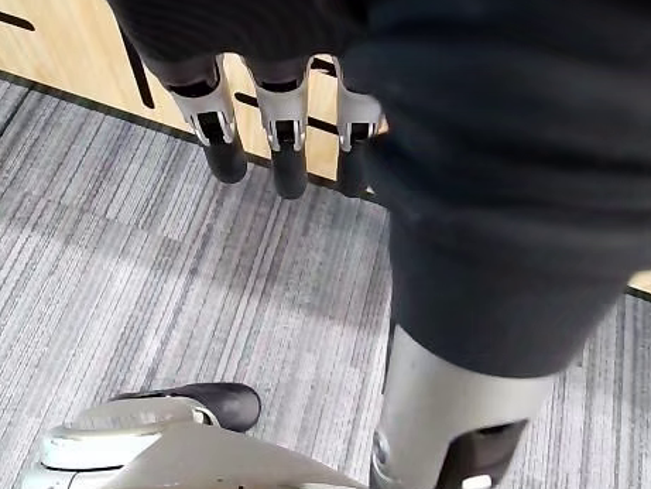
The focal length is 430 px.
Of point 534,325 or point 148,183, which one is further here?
point 148,183

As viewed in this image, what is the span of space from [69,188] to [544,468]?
34.68 inches

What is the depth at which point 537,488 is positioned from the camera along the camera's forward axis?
2.049 feet

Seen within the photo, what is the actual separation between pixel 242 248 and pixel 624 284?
0.67m

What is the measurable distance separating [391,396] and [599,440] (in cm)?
79.1

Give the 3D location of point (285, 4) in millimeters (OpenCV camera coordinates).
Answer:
(-7, -41, 79)

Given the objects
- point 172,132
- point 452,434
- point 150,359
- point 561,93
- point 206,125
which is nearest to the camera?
point 561,93

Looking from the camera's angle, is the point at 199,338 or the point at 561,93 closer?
the point at 561,93

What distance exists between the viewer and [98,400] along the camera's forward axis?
60.1cm

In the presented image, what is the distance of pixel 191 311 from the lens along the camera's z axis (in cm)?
66.0

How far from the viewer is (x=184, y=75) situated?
0.13 metres

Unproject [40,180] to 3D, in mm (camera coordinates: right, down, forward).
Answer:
(-456, -100, 711)

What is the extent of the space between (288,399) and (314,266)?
217 mm

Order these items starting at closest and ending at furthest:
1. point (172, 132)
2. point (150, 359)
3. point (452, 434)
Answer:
1. point (452, 434)
2. point (150, 359)
3. point (172, 132)

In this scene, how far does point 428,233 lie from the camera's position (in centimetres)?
6.1

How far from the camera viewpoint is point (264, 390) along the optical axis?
2.058ft

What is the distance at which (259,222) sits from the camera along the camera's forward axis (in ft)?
2.39

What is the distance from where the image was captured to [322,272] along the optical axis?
0.71 meters

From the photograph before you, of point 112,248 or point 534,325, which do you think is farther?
point 112,248

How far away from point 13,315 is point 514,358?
2.475ft

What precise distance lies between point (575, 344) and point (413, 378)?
2.6 cm

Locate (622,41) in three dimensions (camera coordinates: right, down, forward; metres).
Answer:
(0.030, -0.021, 0.046)

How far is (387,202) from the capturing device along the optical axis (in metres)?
0.07
